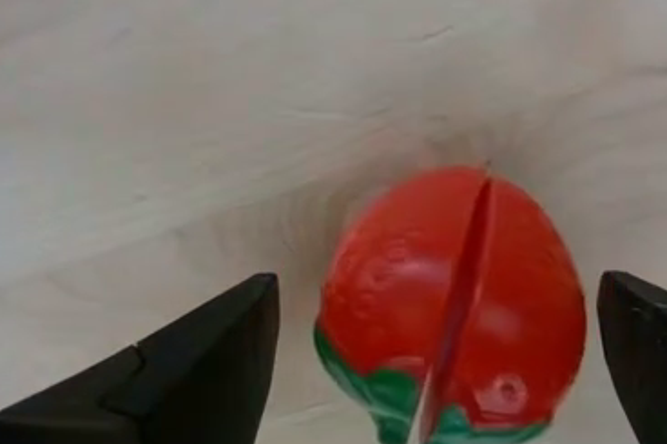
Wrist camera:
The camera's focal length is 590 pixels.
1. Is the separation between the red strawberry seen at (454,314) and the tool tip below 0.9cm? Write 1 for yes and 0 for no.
0
